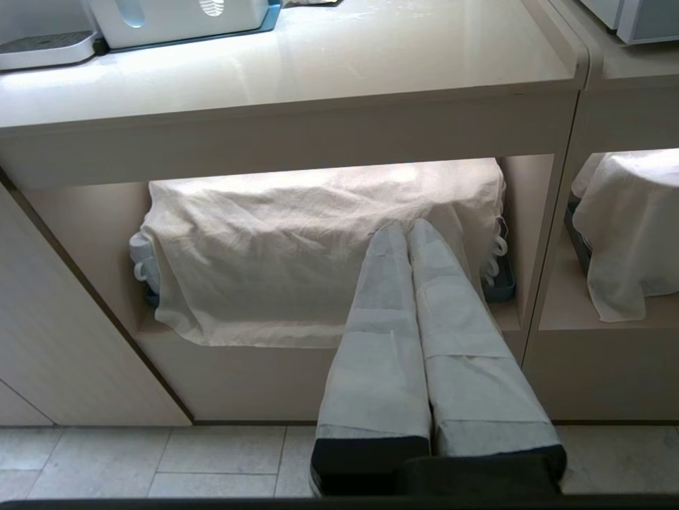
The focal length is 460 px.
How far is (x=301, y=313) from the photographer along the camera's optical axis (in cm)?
97.3

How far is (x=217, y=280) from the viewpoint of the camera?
0.99 m

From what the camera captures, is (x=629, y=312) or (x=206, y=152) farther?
(x=629, y=312)

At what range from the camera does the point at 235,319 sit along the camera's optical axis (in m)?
1.00

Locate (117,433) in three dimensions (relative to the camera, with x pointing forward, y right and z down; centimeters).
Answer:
(133.7, -62.9, 50.7)

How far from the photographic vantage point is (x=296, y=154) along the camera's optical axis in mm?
647

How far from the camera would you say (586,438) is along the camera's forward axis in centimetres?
110.0

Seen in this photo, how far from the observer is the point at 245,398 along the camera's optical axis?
115.8cm

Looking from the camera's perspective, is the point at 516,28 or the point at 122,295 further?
the point at 122,295

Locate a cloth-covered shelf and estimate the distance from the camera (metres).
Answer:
(310,241), 0.919 metres

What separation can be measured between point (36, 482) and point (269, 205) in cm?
103.5

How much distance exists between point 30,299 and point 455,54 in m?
0.91

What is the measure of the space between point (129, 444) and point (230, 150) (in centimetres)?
103.2

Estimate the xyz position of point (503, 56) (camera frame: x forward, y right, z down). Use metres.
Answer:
(0.609, 0.221, -0.266)

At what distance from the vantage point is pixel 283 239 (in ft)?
3.05

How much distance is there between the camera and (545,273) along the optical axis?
77.2 cm

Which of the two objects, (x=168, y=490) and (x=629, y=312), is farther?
(x=168, y=490)

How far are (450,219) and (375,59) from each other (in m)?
0.32
